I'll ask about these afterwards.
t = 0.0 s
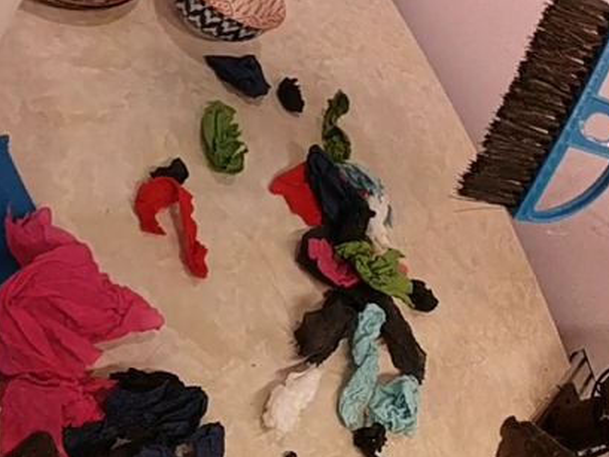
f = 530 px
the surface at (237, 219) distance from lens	38.8 centimetres
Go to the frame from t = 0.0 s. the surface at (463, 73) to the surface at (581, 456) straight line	61.8 centimetres
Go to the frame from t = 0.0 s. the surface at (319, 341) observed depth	36.6 centimetres
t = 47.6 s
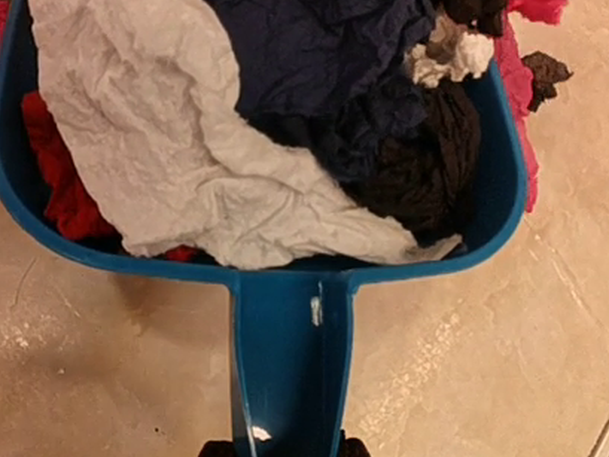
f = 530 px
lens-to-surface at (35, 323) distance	15.1 centimetres
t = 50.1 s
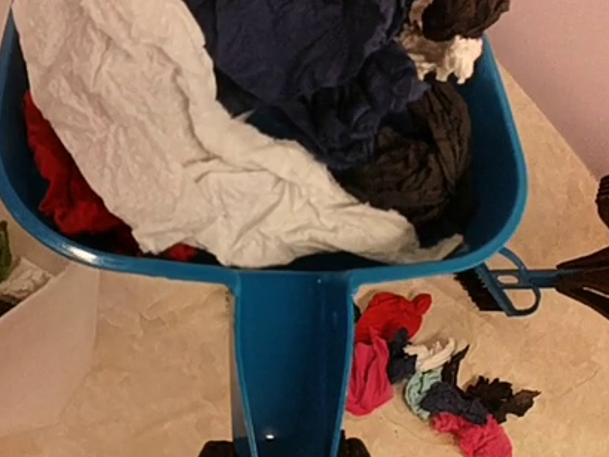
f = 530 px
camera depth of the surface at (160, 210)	8.3 centimetres
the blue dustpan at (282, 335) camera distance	8.8 centimetres
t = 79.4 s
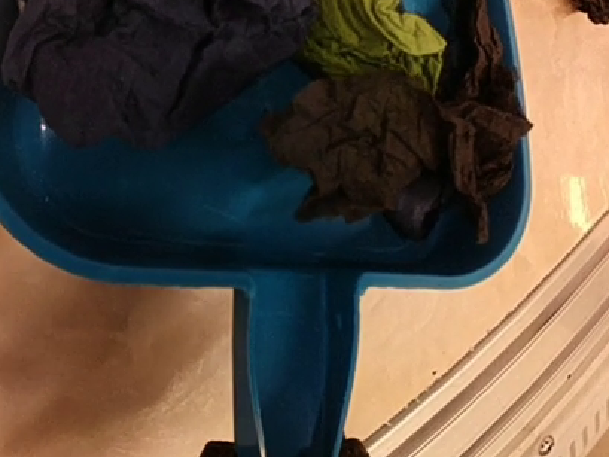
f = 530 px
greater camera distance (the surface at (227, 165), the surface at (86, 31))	the surface at (227, 165)
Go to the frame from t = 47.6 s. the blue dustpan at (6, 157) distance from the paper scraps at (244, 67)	4.5 centimetres
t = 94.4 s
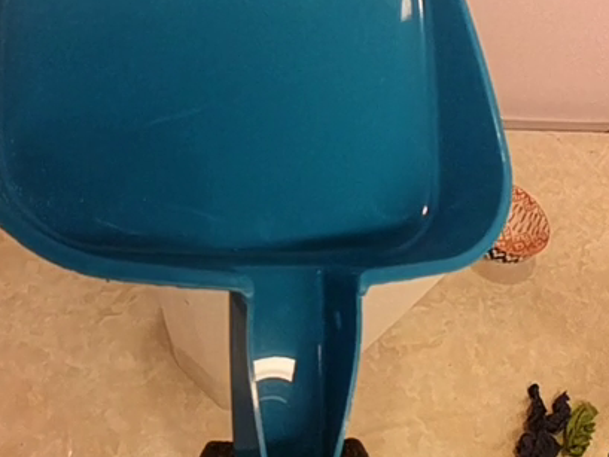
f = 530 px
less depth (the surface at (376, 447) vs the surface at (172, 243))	the surface at (172, 243)
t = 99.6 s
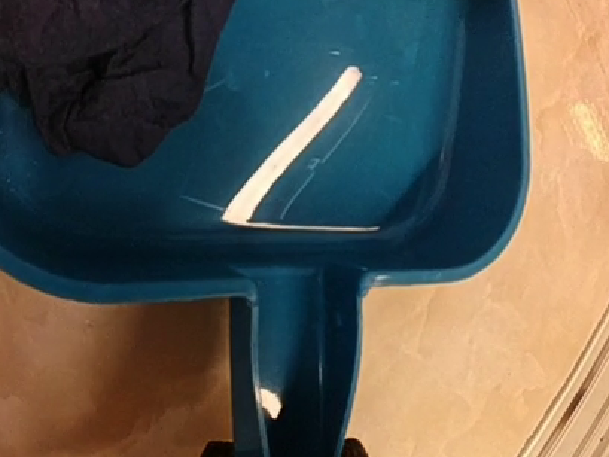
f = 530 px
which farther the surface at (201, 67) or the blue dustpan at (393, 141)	the blue dustpan at (393, 141)
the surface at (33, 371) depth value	8.6 centimetres
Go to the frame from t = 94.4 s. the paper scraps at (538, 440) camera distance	46.9 centimetres
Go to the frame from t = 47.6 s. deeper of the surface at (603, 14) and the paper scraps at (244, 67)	the surface at (603, 14)
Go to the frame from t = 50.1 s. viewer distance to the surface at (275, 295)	8.9 centimetres
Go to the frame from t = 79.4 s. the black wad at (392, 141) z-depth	8.7 centimetres
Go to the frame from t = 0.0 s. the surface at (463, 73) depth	83.8 centimetres
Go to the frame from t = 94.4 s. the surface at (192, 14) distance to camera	10.1 centimetres
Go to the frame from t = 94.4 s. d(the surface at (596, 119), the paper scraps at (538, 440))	68.0 centimetres
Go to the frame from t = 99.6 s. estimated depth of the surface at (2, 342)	8.2 centimetres
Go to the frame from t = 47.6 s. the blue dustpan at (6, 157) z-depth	8.2 centimetres
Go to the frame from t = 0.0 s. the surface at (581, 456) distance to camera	55.3 centimetres
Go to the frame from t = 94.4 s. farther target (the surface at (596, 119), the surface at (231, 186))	the surface at (596, 119)
